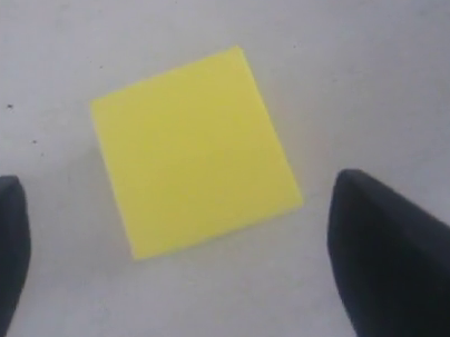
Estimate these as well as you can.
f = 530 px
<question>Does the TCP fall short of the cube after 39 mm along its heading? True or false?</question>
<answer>True</answer>
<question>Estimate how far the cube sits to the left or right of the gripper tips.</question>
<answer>Right by 9 mm</answer>
